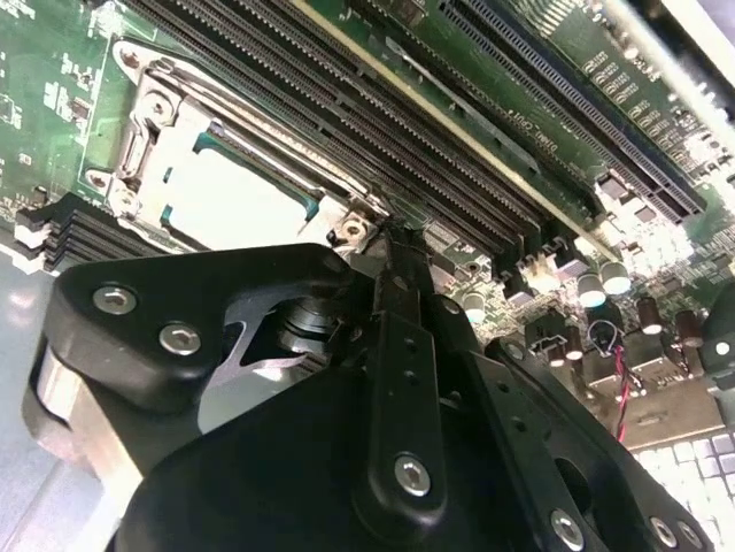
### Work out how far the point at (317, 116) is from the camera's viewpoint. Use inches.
Approximately 5.1 inches.

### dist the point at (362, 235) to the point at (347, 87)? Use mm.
Approximately 50 millimeters.

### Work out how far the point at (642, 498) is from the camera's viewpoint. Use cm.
Approximately 8.0 centimeters.

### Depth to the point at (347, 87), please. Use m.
Approximately 0.120 meters.

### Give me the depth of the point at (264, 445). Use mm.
Approximately 64 millimeters.

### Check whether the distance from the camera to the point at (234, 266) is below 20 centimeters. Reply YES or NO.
YES.

